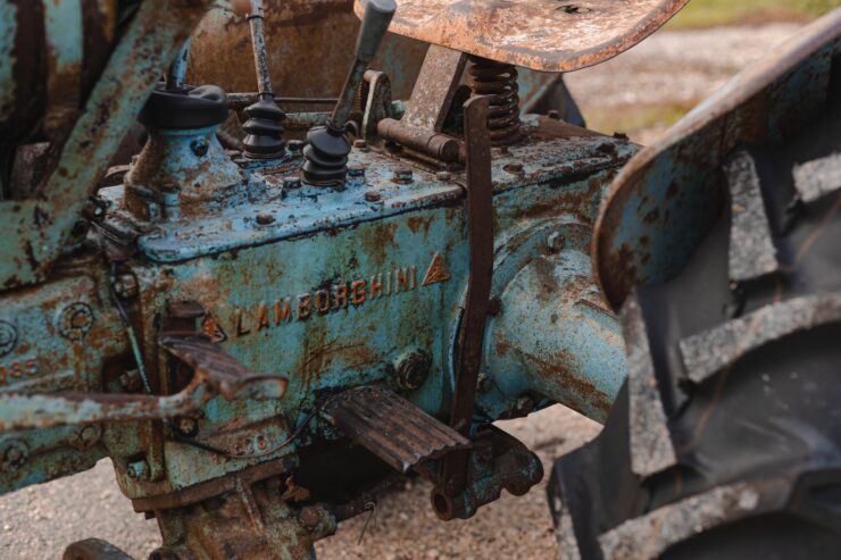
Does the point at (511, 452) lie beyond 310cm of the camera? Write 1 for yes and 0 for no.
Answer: 0
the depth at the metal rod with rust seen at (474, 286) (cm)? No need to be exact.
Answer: about 193cm
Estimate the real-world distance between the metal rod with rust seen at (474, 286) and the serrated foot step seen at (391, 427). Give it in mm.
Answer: about 199mm
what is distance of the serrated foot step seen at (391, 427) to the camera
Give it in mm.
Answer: about 1853mm
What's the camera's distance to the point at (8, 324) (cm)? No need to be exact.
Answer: about 165cm
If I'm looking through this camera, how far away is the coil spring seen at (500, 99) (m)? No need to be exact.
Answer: about 2.11m
